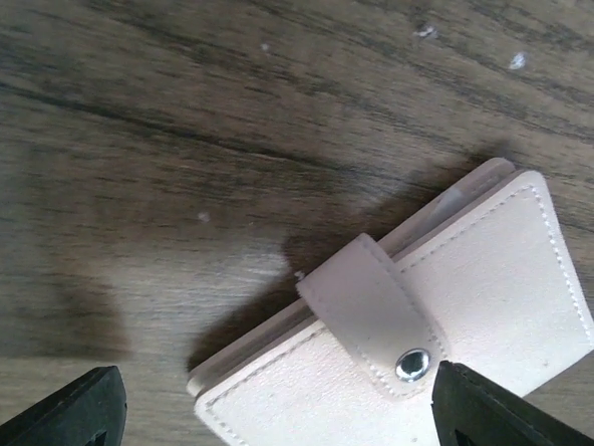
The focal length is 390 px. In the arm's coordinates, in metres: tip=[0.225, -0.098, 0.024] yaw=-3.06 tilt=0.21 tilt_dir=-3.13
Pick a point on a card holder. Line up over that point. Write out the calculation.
Card holder: pixel (291, 396)
Spot straight below the gripper: (273, 368)
Gap right in the image ≈ 0.004 m
Gap up in the image ≈ -0.010 m
Image right, in the arm's axes = (cos(yaw), sin(yaw)) = (cos(-3.06), sin(-3.06)) = (-0.997, -0.082)
Image up, in the arm's axes = (-sin(yaw), cos(yaw)) = (0.082, -0.997)
Move = gap right × image right + gap up × image up = 0.004 × (-0.997, -0.082) + (-0.010) × (0.082, -0.997) = (-0.005, 0.010) m
New position = tip + move = (0.225, -0.098) + (-0.005, 0.010) = (0.220, -0.088) m
Distance to move = √((-0.005)² + 0.010²) = 0.011 m
Lined up already (within 0.02 m)? 0.011 < 0.02, so yes
